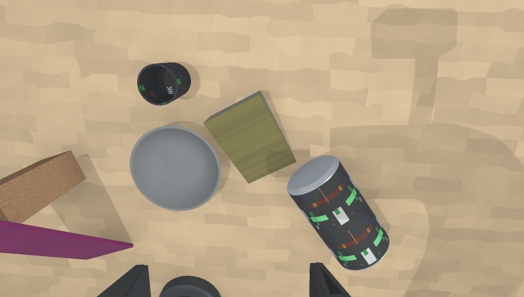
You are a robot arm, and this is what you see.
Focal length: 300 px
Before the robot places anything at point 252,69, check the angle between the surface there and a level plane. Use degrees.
About 0 degrees
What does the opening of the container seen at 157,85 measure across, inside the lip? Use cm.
About 3.6cm
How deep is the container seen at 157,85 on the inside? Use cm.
About 4.7cm
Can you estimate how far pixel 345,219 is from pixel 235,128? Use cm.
About 15.0cm
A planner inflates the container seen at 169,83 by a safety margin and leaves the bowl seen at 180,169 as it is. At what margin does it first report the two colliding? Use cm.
About 2.6cm
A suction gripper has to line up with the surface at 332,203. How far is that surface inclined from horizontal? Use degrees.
About 9 degrees
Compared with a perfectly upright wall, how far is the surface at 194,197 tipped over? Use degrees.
About 36 degrees
